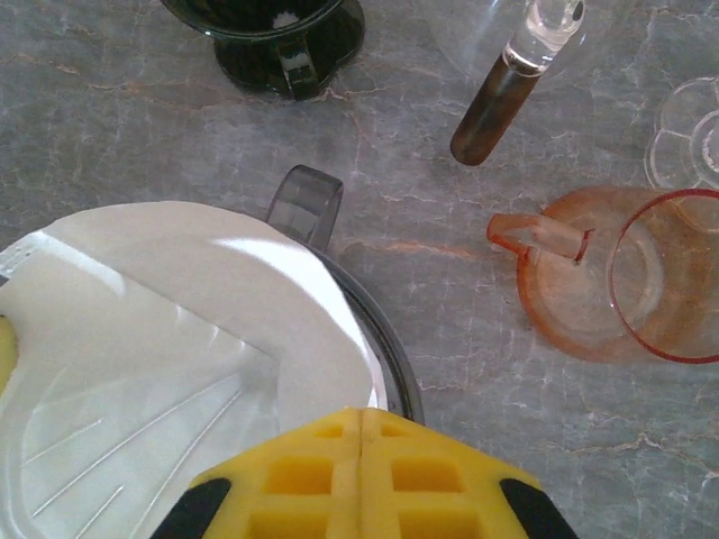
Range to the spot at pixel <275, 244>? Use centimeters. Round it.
9
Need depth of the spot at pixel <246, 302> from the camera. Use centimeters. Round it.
10
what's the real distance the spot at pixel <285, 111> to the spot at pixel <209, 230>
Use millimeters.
205
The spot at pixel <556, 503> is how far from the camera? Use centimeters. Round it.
27
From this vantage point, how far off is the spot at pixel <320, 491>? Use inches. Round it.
3
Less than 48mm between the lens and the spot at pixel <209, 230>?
no
